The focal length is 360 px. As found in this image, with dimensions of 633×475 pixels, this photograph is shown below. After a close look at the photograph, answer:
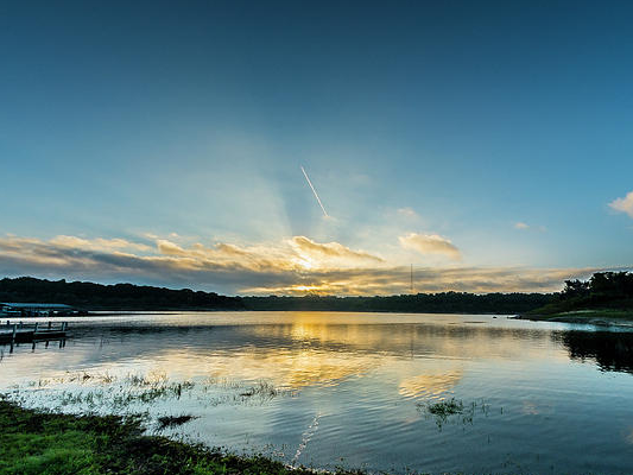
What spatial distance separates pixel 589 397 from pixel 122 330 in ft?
293

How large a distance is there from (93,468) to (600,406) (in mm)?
24268

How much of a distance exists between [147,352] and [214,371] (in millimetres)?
19941

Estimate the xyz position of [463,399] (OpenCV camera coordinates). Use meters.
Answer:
(9.45, 10.57, 20.08)

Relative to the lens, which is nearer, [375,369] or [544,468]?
[544,468]

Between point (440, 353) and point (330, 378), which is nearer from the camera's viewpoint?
point (330, 378)

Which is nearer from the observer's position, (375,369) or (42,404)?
(42,404)

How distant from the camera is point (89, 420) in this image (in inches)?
685

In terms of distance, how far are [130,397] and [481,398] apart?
22.0 metres

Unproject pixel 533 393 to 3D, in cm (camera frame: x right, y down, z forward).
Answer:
(1488, 1092, 2087)

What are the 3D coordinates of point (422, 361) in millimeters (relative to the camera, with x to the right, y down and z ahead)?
(11979, 14292, 36229)

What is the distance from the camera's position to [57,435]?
1511 cm

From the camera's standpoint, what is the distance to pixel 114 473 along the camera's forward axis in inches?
441

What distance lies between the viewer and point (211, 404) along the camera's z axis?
2083cm

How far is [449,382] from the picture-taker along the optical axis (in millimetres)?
25158

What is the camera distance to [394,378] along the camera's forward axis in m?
27.4

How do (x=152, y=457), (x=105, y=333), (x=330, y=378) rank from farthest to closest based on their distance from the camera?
(x=105, y=333) → (x=330, y=378) → (x=152, y=457)

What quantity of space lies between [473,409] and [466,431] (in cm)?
416

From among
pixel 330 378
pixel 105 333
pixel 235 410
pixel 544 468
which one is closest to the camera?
pixel 544 468

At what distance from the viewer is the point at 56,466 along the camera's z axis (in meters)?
11.7

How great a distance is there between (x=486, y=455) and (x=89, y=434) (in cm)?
1595

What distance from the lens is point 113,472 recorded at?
11328mm

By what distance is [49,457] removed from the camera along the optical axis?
12.3 metres
